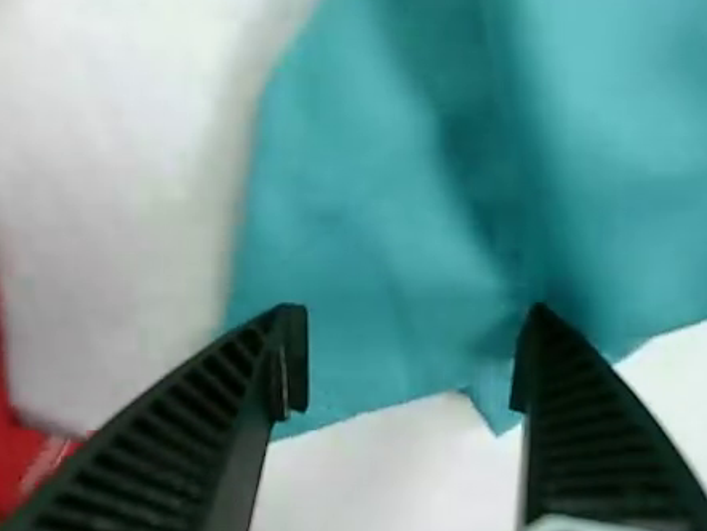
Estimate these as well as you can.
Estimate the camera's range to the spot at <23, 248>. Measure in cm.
Around 14.7 centimetres.

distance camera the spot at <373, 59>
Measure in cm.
Estimated at 12.8 centimetres.

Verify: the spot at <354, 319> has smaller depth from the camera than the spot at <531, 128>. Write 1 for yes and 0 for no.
0

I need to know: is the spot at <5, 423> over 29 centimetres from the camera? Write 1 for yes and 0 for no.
0

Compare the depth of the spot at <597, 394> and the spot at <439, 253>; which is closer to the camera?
The spot at <597, 394> is closest.

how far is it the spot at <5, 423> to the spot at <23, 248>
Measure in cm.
About 3.8 centimetres, straight-line.

